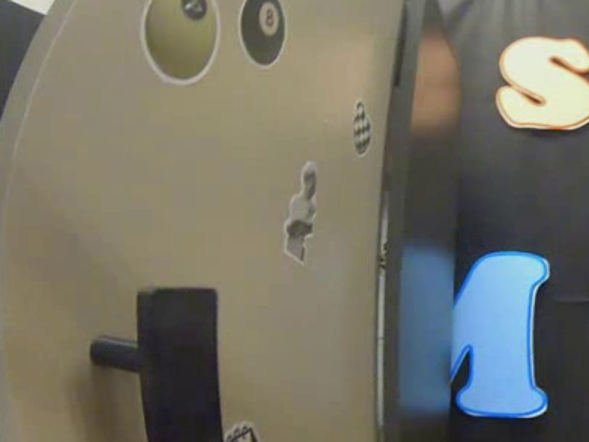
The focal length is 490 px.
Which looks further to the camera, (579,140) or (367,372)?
(579,140)

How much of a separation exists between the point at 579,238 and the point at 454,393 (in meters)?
0.346

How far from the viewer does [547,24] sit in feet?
2.522

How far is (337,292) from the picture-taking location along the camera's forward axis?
34.6 centimetres

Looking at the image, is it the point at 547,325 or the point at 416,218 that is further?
the point at 547,325

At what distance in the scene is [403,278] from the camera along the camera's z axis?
42.2cm

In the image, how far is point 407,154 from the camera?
0.425 meters

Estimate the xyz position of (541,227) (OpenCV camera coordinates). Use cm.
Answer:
(37.6, 0.6, 69.0)

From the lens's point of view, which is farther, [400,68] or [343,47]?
[400,68]

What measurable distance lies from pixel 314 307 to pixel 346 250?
6.6 cm

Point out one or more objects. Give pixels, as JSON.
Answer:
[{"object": "grey flat-panel shoe cabinet door", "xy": [200, 224]}]

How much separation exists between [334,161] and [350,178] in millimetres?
32

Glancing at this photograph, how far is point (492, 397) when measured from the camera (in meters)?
0.667

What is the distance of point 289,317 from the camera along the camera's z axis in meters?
0.285

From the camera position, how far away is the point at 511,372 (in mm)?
660

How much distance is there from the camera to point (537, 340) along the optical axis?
65.4 centimetres

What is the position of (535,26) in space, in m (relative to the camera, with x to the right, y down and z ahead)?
(0.402, -0.437, 0.780)

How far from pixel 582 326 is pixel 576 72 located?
50.4cm
